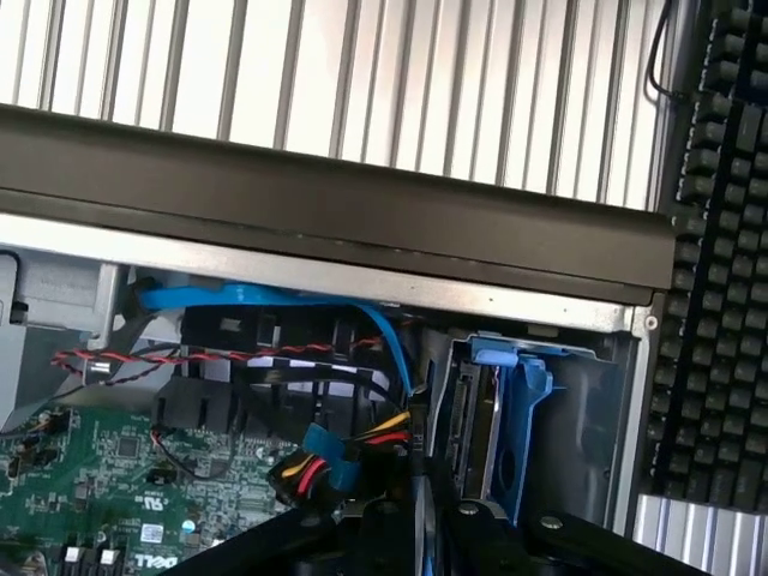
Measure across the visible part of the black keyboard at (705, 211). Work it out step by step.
True size ≈ 33.9 cm
Edge pixels: (705, 40), (705, 503)
Apparent size = 503 − 40 = 463 px
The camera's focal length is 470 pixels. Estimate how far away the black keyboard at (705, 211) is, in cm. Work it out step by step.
Depth = focal length × true size / apparent size = 470 × 33.9 / 463 = 34.4 cm
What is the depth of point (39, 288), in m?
0.22
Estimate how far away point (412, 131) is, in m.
0.35
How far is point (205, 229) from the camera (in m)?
0.16
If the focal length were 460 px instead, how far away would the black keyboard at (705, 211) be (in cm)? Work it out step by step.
Depth = focal length × true size / apparent size = 460 × 33.9 / 463 = 33.7 cm
